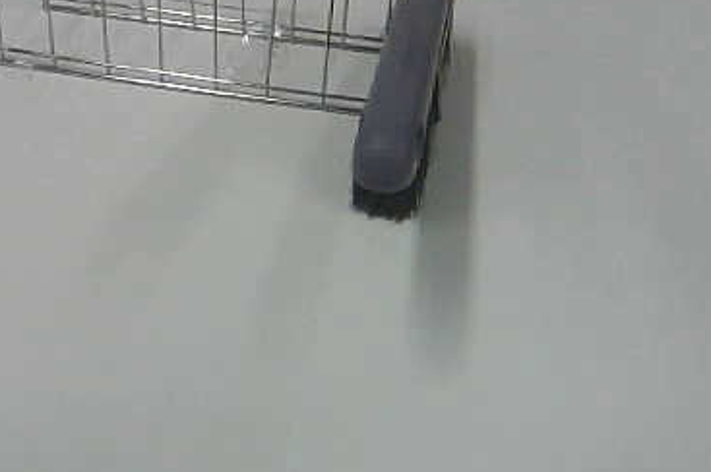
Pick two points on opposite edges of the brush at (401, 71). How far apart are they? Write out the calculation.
Real span ≈ 3.7 cm
Opposite edges: (376, 66), (439, 79)
Span in pixels = √((439 − 376)² + (79 − 66)²) = 64 px
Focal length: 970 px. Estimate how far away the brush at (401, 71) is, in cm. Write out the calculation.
Distance = focal length × real span / span in pixels = 970 × 3.7 / 64 = 56.1 cm
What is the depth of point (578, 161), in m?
0.629
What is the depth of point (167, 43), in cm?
69.8
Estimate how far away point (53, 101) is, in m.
0.632
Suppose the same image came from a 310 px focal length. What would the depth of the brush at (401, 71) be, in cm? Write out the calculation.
Distance = focal length × real span / span in pixels = 310 × 3.7 / 64 = 17.9 cm
